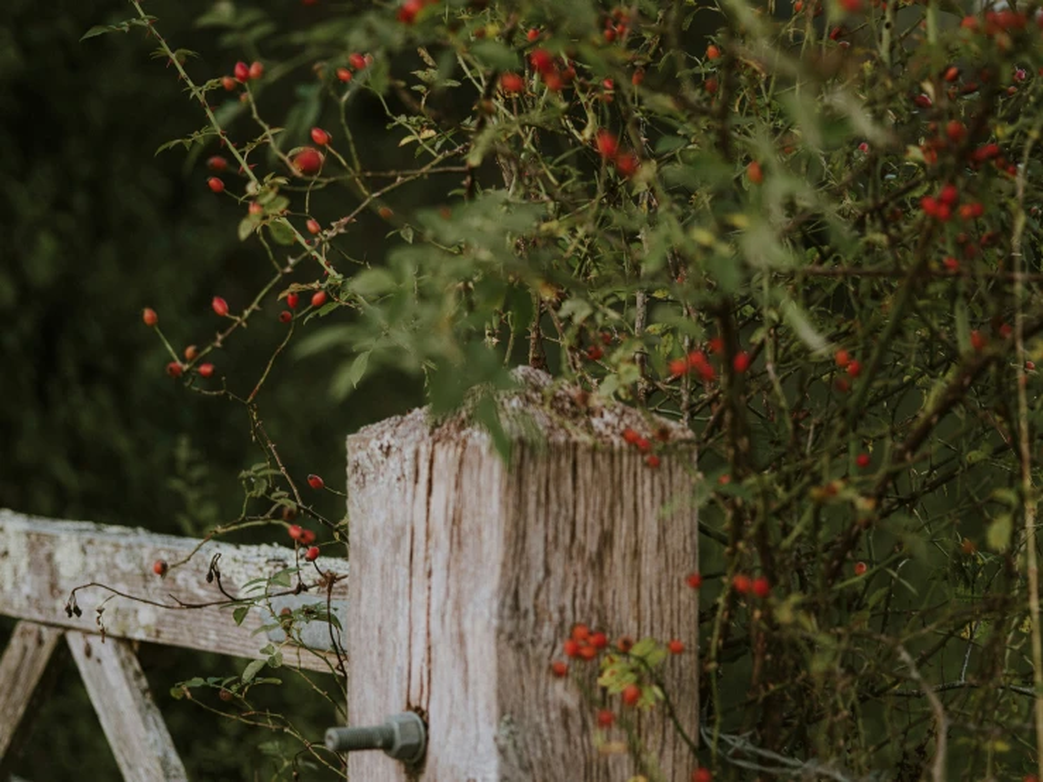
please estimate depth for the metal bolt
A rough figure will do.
962 mm
